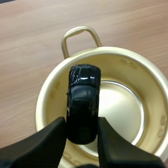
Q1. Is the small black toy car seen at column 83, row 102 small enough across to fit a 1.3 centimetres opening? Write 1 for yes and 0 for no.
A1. 0

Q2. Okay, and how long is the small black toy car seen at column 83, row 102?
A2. 6.7 centimetres.

